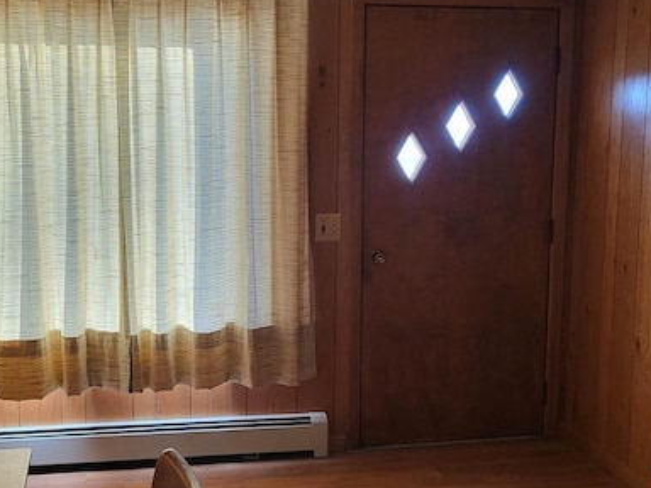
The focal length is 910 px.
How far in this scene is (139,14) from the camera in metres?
3.75

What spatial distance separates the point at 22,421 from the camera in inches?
155

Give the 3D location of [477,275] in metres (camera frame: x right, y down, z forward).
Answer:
(0.71, 0.15, 4.28)

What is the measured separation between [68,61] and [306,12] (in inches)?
39.9

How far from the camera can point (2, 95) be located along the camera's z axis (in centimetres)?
367

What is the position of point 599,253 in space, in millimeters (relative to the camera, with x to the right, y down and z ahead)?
(1223, 42, 4093)

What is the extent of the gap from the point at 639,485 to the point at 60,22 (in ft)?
9.98

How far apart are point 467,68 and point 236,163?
1.14 metres

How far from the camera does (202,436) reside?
403 centimetres

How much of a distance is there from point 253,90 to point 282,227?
60 centimetres

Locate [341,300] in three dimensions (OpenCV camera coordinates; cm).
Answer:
(7, 26, 416)

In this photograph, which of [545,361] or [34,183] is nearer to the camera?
[34,183]

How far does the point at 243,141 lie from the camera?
388cm

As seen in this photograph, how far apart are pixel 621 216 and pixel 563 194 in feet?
1.49

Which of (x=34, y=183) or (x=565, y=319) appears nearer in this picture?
(x=34, y=183)

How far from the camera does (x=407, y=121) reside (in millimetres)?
4108

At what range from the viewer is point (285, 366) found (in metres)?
4.08

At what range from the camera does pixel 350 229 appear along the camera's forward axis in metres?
4.13

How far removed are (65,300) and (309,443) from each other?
4.15 feet

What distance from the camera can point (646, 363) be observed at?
3752 mm
